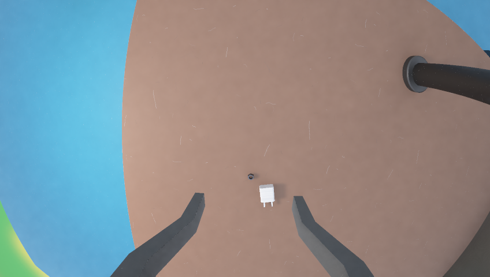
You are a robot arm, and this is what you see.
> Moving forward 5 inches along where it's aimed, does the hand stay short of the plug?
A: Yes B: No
A
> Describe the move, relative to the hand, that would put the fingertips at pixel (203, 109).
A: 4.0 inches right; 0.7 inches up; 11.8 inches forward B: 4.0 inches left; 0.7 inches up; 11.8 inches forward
B
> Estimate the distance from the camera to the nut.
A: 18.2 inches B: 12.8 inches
A
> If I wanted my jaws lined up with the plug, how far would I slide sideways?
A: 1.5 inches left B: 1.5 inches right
B
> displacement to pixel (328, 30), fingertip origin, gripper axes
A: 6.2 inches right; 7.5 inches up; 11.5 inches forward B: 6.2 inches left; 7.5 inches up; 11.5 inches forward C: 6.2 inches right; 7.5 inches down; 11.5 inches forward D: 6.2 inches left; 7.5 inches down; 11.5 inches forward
A
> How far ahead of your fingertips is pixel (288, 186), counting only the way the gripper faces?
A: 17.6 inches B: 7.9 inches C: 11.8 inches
C
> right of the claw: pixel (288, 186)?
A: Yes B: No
A
